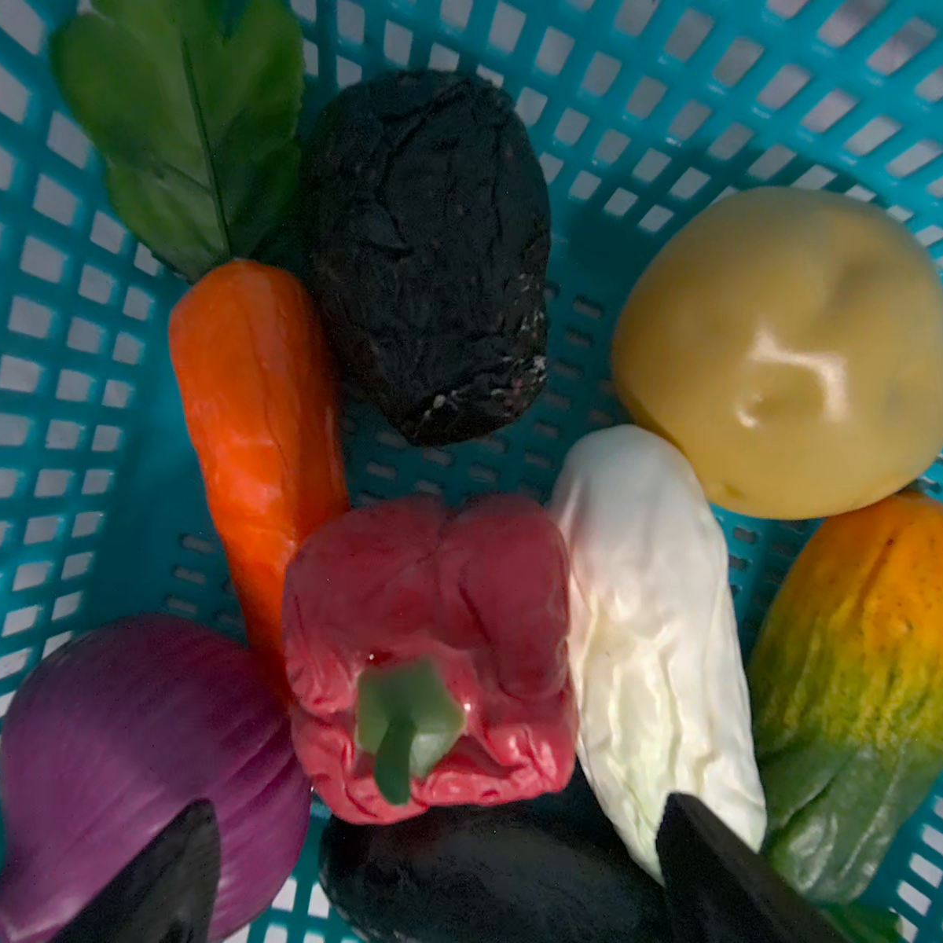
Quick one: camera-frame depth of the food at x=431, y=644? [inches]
3.9 inches
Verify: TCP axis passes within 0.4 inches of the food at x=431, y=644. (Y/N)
N
